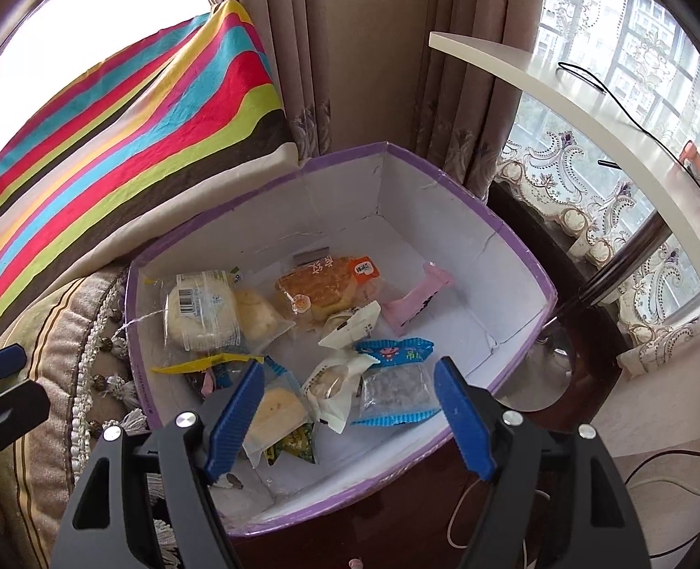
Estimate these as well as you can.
What depth would a depth sensor at the camera report for the pink wrapper? In centimeters, please.
Answer: ~29.0 centimeters
Camera-to-blue-edged pack range? In centimeters, please.
Answer: ~23.6 centimeters
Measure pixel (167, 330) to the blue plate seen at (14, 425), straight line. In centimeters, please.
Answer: not visible
31 centimeters — is the round pale cake seen at (200, 310) closer than that to the camera? Answer yes or no.
Answer: yes
Q: distance between pixel (411, 452) and pixel (281, 163)? In centimeters, please.
Answer: ~24.5 centimeters
